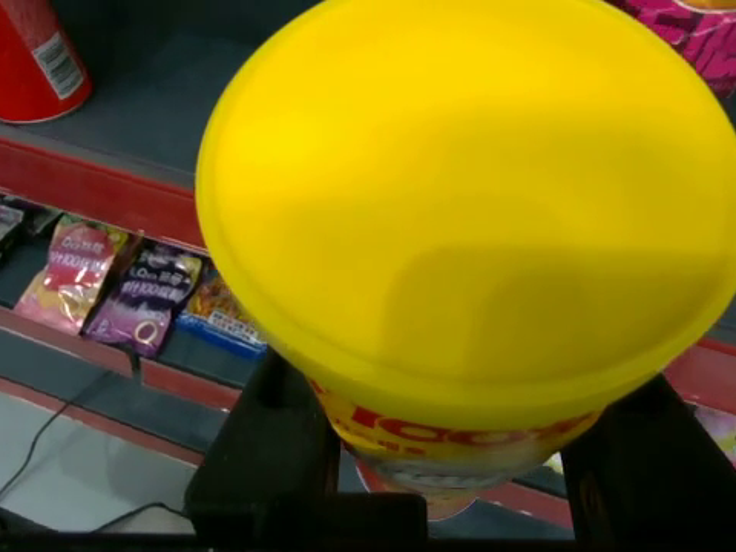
Seen from the camera, pixel (x=8, y=103) lies at a depth of 322 millimetres.
Of pixel (x=77, y=189) and pixel (x=172, y=376), the shallower in depth is pixel (x=77, y=189).
Between pixel (x=160, y=177) and pixel (x=9, y=368), the one that comes first in depth is pixel (x=160, y=177).
The actual distance between pixel (x=160, y=177) and pixel (x=8, y=103) is close to 106 millimetres.
